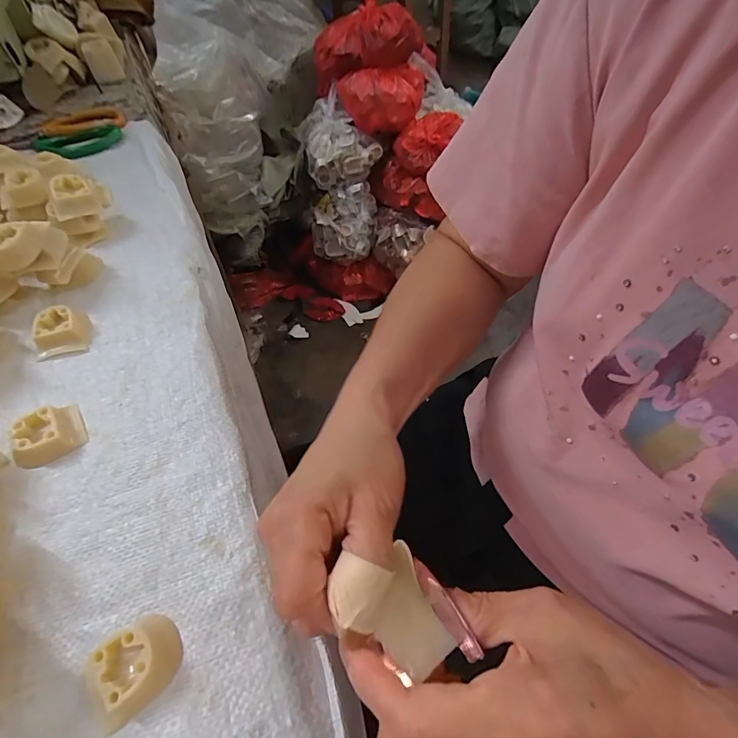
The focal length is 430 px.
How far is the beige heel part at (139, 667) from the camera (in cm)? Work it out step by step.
Opposite edges: (93, 703), (178, 629)
Physical size ≈ 5.8 cm
Size in the image = √((178 − 93)² + (703 − 629)²) = 113 px
Distance from the camera = focal length × physical size / size in the image = 430 × 5.8 / 113 = 22.1 cm
